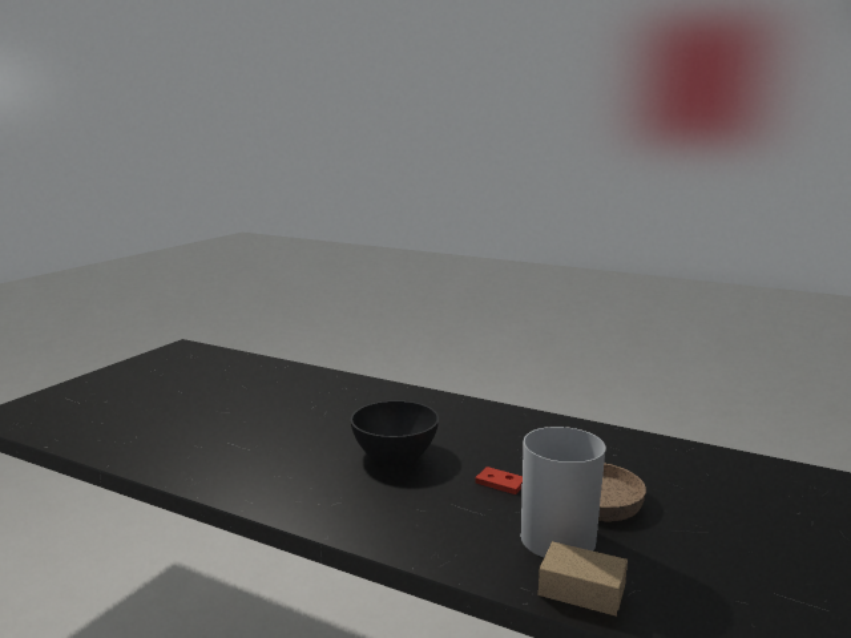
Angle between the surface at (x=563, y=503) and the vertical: 1°
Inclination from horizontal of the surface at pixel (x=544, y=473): 89°
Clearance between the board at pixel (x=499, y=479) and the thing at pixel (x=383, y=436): 90 mm
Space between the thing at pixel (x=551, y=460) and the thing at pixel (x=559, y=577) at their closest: 15 mm
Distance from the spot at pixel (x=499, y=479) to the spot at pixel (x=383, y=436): 176 mm
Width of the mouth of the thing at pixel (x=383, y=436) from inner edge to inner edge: 128 mm
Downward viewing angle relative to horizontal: 16°
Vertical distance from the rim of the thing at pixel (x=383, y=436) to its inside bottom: 56 mm
